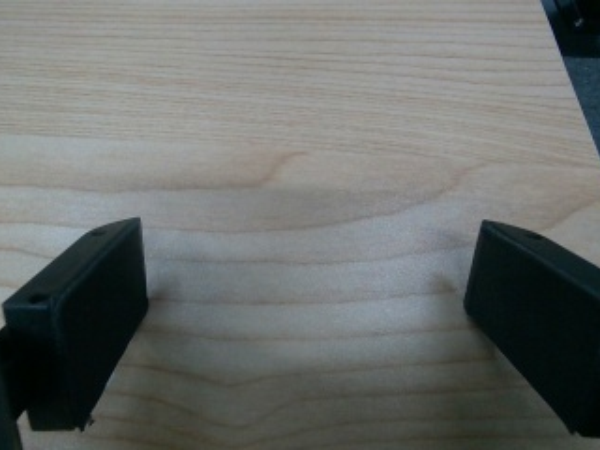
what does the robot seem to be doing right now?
it doesn't seem to be handling anything, just hovering over a bare patch of wooden surface.

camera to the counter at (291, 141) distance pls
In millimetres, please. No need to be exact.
127

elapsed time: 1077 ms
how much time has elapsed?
1077 ms

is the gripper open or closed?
it's open

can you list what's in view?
two black gripper fingers, a light wood surface, something dark in the top right corner

